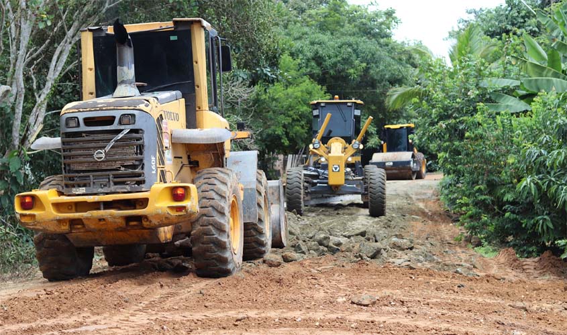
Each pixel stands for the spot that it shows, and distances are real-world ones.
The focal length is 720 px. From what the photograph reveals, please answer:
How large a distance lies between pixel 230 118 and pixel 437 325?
40.3 ft

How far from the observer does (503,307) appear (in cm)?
703

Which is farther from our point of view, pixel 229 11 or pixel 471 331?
pixel 229 11

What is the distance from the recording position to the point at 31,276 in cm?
965

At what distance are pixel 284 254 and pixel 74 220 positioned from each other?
3.51m

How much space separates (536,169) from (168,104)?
17.7ft

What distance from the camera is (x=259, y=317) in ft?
20.5

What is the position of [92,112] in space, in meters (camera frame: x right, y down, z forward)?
(-2.02, -0.58, 7.55)

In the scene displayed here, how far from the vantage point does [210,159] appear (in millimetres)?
9203

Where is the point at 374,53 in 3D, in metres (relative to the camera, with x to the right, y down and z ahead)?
(4.54, -5.69, 35.59)

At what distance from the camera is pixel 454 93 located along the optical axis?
16.2 meters

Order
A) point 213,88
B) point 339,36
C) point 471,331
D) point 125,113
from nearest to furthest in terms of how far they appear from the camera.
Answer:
point 471,331, point 125,113, point 213,88, point 339,36

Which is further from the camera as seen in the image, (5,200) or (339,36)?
(339,36)

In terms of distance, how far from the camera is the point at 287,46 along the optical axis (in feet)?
70.3

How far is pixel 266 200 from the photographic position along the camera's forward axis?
10.4 meters

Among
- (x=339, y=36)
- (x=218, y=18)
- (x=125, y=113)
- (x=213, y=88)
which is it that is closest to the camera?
(x=125, y=113)

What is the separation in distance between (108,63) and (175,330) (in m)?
4.63

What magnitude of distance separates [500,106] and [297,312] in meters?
11.0

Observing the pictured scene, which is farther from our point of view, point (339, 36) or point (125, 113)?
point (339, 36)

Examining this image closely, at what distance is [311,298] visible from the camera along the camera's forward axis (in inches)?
284

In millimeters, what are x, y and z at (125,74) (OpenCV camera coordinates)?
(-1799, -1060, 8164)

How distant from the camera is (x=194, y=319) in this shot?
20.4ft

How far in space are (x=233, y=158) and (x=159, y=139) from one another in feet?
7.59
